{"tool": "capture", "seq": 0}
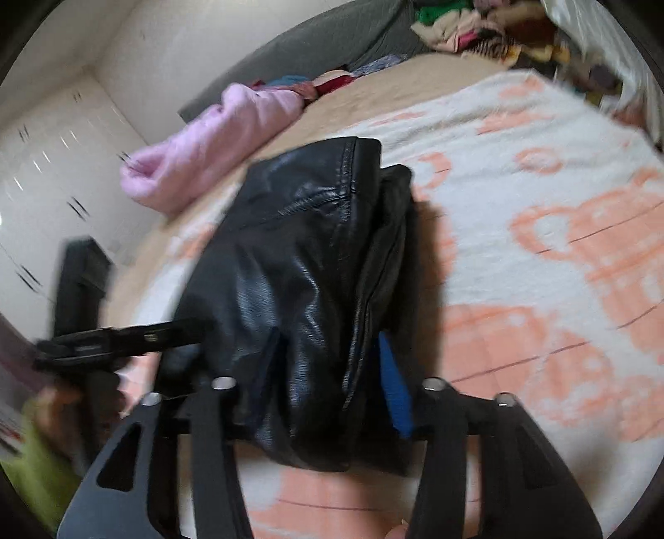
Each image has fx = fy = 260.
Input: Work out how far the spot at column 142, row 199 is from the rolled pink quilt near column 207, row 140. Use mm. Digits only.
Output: 399
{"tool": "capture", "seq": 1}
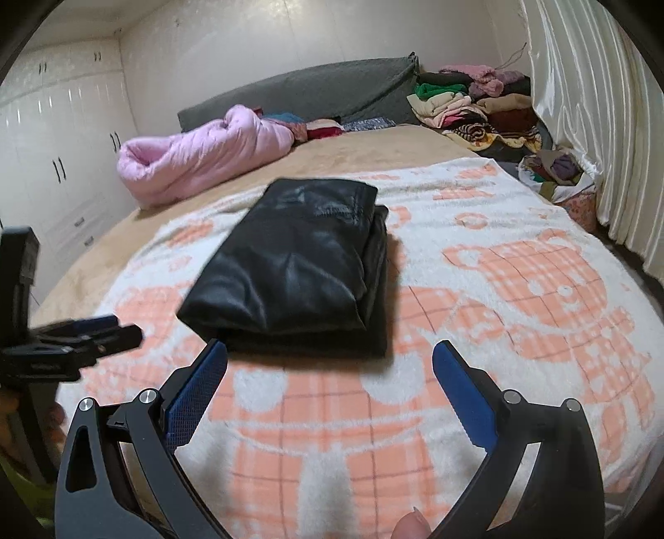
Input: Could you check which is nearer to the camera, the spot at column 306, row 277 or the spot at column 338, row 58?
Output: spot at column 306, row 277
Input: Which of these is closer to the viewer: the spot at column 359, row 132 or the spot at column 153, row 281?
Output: spot at column 153, row 281
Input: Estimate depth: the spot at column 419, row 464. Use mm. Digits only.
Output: 142
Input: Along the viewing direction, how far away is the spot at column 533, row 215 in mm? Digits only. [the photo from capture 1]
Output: 363
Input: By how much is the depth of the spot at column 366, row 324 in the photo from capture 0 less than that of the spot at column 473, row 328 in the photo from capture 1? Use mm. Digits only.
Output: 103
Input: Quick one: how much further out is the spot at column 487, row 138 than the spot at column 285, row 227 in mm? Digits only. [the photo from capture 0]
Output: 96
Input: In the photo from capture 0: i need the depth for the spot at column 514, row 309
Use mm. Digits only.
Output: 137
